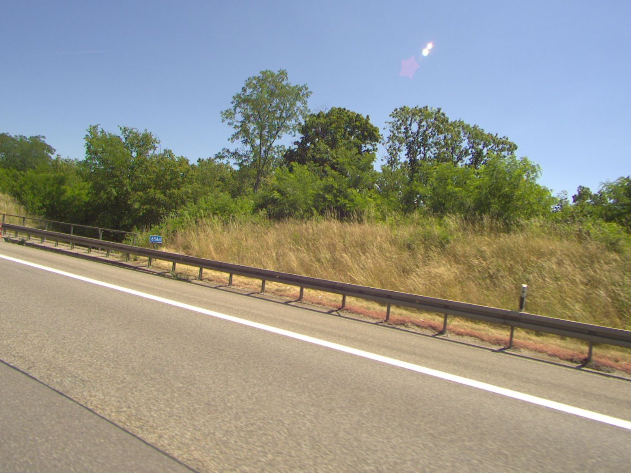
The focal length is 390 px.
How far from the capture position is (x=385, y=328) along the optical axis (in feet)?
28.8

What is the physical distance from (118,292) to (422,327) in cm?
706

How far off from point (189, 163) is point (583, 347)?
130ft

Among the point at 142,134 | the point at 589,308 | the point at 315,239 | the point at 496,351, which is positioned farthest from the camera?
the point at 142,134

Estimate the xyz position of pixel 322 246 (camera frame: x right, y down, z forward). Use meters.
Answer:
(0.27, 0.39, 14.63)

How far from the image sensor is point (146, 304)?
7821mm

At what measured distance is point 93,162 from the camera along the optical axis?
110 feet

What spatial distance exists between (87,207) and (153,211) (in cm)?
574

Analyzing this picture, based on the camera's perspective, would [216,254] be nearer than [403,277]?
No

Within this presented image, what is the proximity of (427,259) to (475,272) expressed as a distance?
1.51 metres

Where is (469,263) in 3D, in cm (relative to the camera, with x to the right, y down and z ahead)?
(481, 81, 1223)

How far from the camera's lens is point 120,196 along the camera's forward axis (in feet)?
115

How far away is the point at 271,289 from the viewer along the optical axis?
12.1 m

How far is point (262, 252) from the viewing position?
15464 millimetres

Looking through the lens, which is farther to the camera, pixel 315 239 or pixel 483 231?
pixel 315 239

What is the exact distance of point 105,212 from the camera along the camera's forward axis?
1365 inches

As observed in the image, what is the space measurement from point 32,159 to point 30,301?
182ft

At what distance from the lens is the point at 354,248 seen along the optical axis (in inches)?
551

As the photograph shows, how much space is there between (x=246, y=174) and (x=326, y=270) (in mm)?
17537

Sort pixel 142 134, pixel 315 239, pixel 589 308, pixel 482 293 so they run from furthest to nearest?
pixel 142 134 > pixel 315 239 > pixel 482 293 > pixel 589 308

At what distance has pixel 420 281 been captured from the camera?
11.5m

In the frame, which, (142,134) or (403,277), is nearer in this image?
(403,277)

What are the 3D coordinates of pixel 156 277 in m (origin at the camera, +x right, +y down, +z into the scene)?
(-5.33, 1.32, 12.85)
